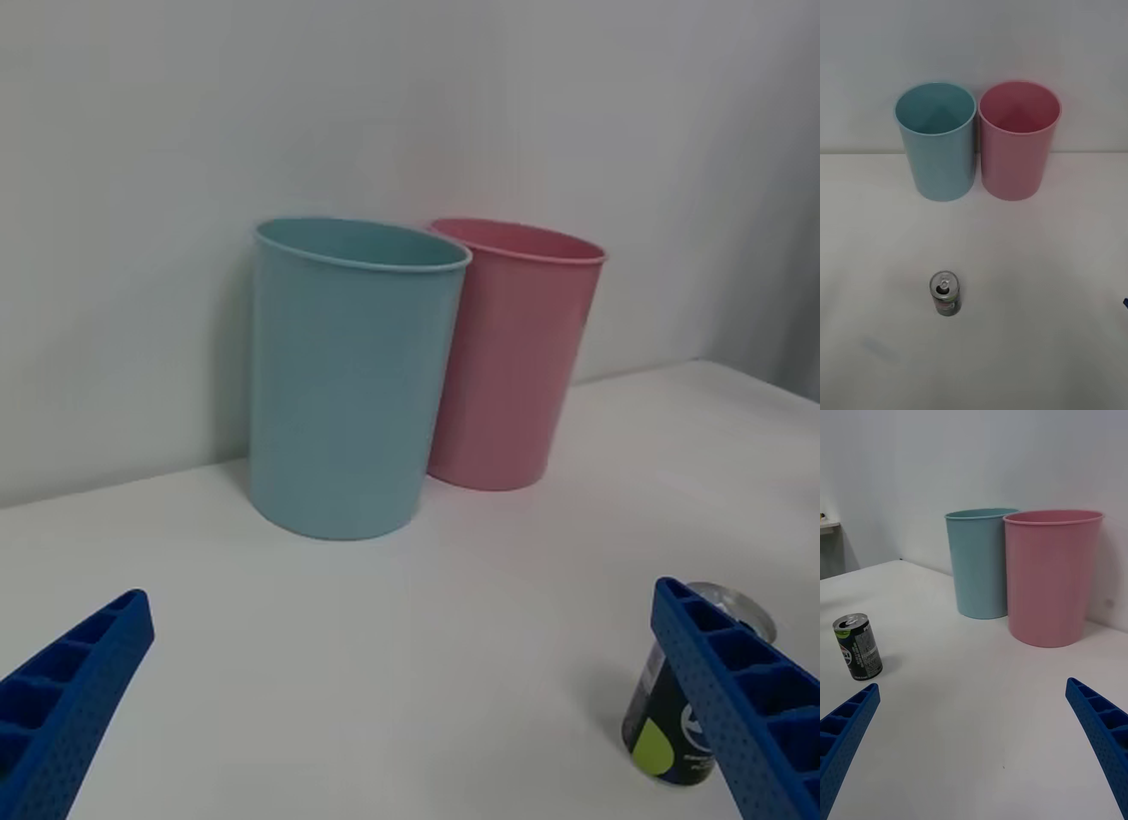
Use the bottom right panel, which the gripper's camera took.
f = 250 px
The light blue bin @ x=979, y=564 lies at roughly 51.7 centimeters from the camera.
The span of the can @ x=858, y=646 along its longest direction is 11.2 centimeters.
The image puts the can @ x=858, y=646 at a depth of 38.7 centimeters.
